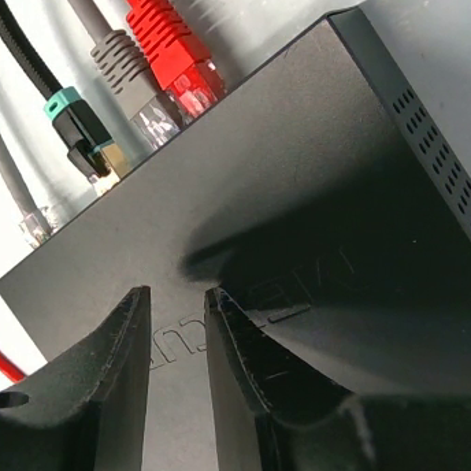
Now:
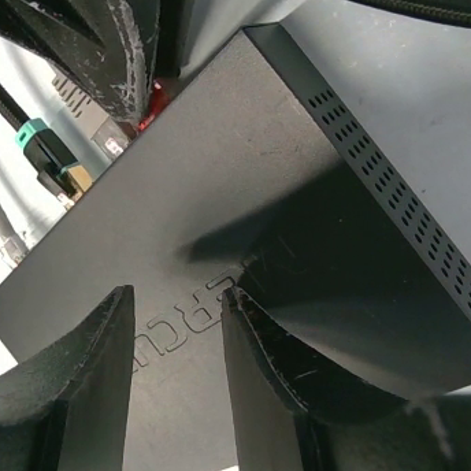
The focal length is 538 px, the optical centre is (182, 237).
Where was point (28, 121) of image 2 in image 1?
[60, 90]
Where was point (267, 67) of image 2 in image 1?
[351, 63]
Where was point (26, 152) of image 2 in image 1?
[56, 125]
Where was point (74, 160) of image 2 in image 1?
[108, 138]
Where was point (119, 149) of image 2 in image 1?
[164, 135]
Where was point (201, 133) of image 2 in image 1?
[263, 129]
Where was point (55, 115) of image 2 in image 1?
[89, 82]
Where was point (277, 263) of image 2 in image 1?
[333, 276]
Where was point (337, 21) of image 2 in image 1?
[427, 10]
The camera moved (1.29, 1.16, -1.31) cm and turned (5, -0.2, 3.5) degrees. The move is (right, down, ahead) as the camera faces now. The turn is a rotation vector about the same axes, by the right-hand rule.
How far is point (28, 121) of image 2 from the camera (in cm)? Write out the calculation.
In image 1: (60, 90)
Lens distortion: small
With the camera's turn undone = (60, 90) rotated by (-5, 0.2, -3.5) degrees = (57, 147)
Shift in x = 57 - 28 = 29 px
Pixels from centre = 57 - 182 = -125 px
Depth = (focal length × move right - pixels from centre × move ahead) / shift = (538 × 1.29 - (-125) × (-1.31)) / 29 = (694.02 - 163.75) / 29 = 530.27 / 29 = 18.3 cm
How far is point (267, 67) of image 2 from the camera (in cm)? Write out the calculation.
In image 1: (351, 63)
Lens distortion: small
With the camera's turn undone = (351, 63) rotated by (-5, 0.2, -3.5) degrees = (340, 104)
Shift in x = 340 - 267 = 73 px
Pixels from centre = 340 - 182 = 158 px
Depth = (focal length × move right - pixels from centre × move ahead) / shift = (538 × 1.29 - 158 × (-1.31)) / 73 = (694.02 - (-206.98)) / 73 = 901 / 73 = 12.3 cm
